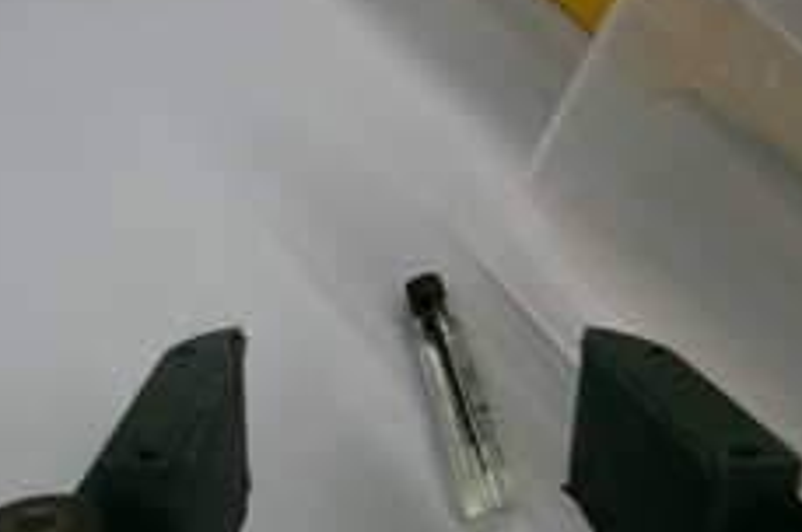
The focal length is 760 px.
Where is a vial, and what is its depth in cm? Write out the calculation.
Pixel: (460, 400)
Opposite edges: (421, 274), (491, 513)
Span in pixels = √((491 − 421)² + (513 − 274)²) = 249 px
Real span ≈ 5.1 cm
Depth = focal length × real span / span in pixels = 760 × 5.1 / 249 = 15.6 cm
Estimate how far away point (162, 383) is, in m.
0.088
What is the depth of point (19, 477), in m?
0.138
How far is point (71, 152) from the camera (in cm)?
17.2
